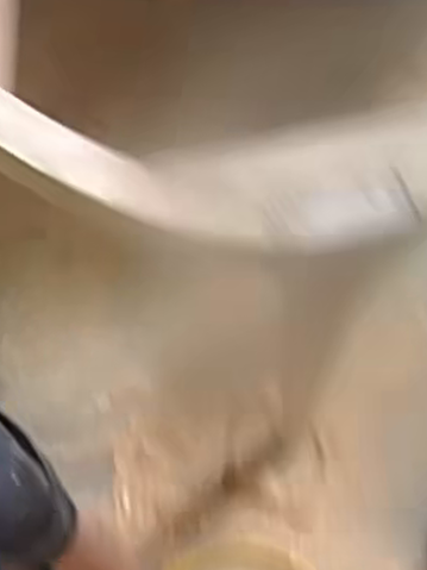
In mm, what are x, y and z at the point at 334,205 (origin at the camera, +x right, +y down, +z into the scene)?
(84, -56, 627)

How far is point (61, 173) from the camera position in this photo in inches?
24.41

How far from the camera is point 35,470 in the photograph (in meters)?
0.766

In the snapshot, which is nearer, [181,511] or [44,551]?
[44,551]

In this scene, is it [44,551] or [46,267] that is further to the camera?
[46,267]

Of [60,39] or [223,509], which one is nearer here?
[223,509]

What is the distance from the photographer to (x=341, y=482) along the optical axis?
998mm

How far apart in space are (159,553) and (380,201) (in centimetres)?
51.3

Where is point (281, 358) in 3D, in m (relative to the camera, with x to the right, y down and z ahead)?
(0.076, 0.083, 1.030)

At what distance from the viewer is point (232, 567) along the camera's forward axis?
96.7 centimetres

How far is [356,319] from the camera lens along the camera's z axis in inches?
41.09

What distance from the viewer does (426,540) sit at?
39.74 inches

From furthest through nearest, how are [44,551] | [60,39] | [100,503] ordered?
[60,39] → [100,503] → [44,551]

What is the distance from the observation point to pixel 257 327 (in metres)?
1.047

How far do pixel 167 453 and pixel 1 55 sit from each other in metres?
0.505

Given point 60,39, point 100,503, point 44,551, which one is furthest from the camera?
point 60,39

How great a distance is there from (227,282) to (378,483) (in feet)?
0.917

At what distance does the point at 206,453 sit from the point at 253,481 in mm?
60

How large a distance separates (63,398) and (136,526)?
16.9 cm

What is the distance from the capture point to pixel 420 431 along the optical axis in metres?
1.050

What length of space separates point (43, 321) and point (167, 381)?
0.535 ft

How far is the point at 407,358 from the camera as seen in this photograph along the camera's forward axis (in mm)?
1050

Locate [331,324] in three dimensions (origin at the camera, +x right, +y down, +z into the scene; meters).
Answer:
(0.132, 0.044, 1.027)
